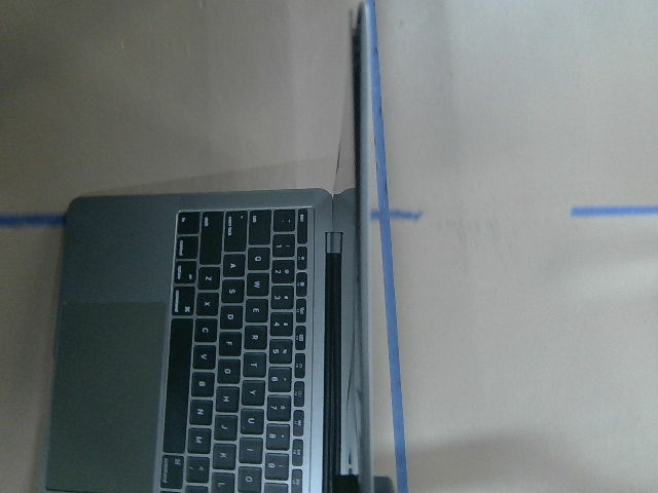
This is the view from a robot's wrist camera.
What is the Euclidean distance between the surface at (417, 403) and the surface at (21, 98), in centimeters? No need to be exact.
42 centimeters
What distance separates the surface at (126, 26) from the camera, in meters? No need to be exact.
0.41 meters
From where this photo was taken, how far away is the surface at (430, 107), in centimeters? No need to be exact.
47 centimeters
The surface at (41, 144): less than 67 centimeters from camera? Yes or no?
Yes
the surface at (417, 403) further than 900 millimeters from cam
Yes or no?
No
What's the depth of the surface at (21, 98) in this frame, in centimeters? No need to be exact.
38 centimeters
